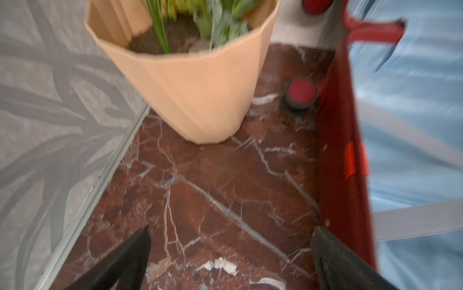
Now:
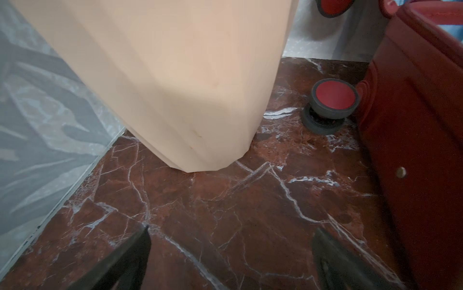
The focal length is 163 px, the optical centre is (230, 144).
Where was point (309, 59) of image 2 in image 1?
[297, 46]
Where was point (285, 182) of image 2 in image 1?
[262, 151]
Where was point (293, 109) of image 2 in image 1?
[275, 95]
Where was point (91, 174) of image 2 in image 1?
[132, 143]
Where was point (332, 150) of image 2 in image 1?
[296, 130]
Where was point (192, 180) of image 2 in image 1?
[201, 148]
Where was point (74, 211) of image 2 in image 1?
[128, 167]
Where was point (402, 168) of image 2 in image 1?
[326, 144]
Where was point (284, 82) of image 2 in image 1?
[273, 69]
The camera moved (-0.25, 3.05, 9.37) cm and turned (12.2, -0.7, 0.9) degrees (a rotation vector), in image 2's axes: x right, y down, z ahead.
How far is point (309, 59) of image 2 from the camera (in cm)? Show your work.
In image 1: (297, 46)
Lens distortion: small, but non-square pixels can throw off triangulation
Depth by eye ~ 35.4 cm
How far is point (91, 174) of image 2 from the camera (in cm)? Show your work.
In image 1: (132, 143)
Lens distortion: small
Without the rotation = (132, 143) rotated by (-12.2, 0.7, -0.9) degrees = (133, 180)
Shift in x = 133 - 91 = 42 px
Pixels from centre = 133 - 230 = -97 px
Depth = (focal length * move right - pixels from centre * move ahead) / shift = (163 * (-0.25) - (-97) * 9.37) / 42 = (-40.75 - (-908.89)) / 42 = 868.14 / 42 = 20.7 cm
